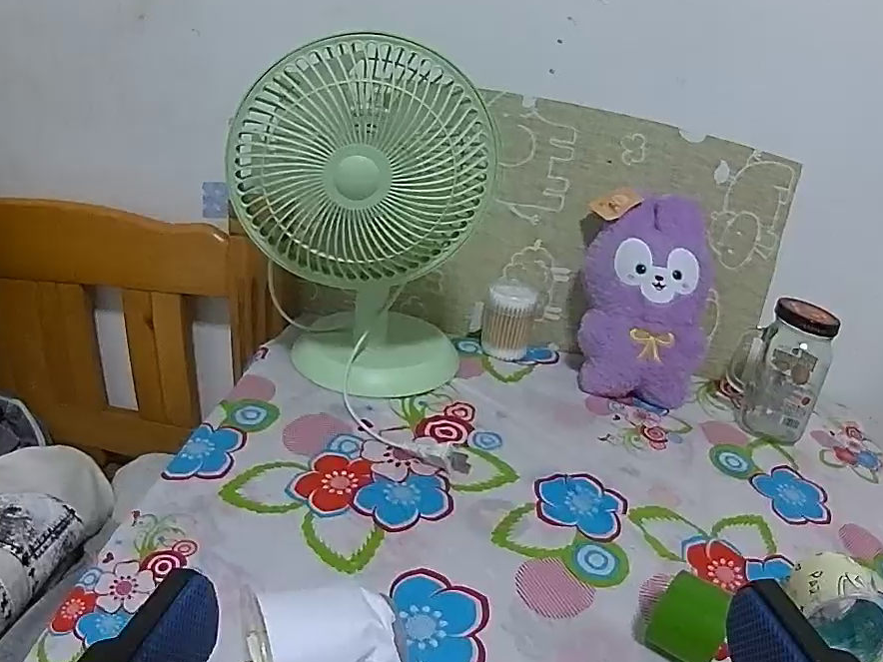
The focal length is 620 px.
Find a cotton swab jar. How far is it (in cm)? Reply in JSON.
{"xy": [510, 322], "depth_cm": 68.1}
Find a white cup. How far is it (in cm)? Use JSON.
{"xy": [324, 651], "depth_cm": 26.3}
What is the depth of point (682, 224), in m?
0.620
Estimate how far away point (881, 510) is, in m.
0.516
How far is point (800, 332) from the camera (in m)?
0.556
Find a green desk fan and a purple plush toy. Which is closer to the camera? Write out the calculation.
Green desk fan: at (364, 202), depth ≈ 45.6 cm
Purple plush toy: at (648, 302), depth ≈ 60.3 cm
Depths: 45.6 < 60.3
Closer: green desk fan
